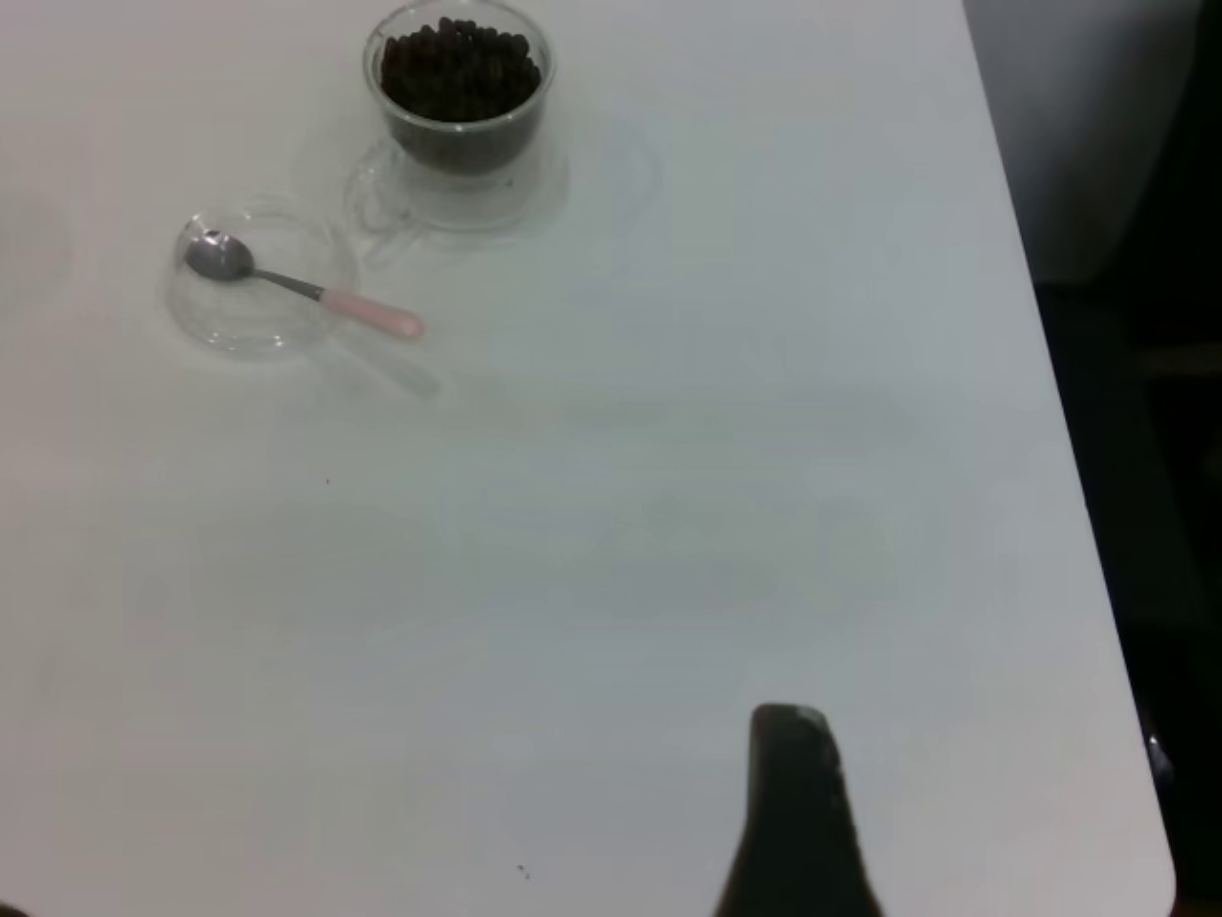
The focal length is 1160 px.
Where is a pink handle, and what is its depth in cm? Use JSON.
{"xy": [388, 319], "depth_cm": 53.8}
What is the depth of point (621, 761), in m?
0.450
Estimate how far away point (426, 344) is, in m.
0.536
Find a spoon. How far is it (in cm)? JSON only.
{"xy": [218, 256], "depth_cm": 55.1}
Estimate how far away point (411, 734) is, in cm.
45.1
